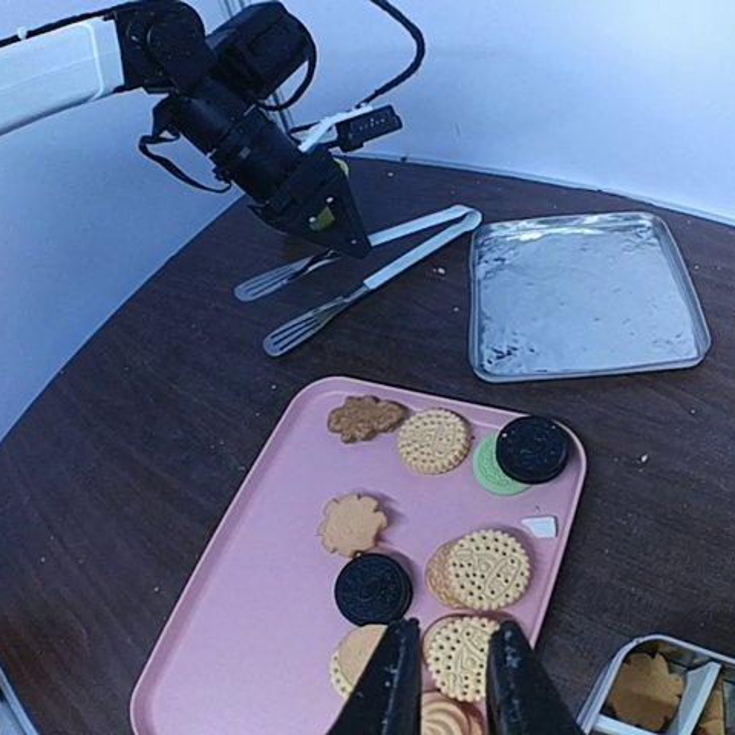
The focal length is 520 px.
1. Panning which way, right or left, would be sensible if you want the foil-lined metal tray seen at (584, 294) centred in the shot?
right
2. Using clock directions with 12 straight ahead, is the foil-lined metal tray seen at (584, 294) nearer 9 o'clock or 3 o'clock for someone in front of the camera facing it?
9 o'clock
